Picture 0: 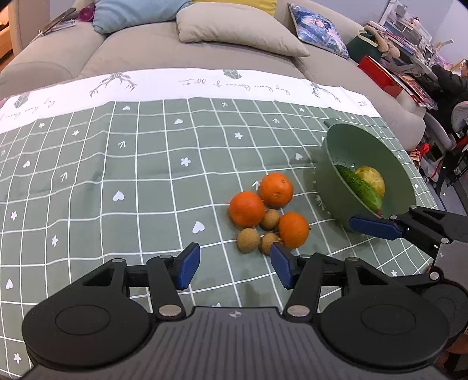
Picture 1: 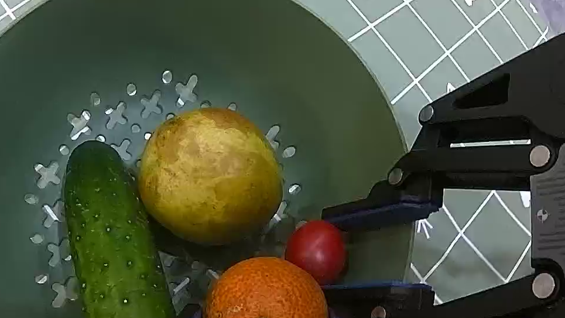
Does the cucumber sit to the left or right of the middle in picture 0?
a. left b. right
b.
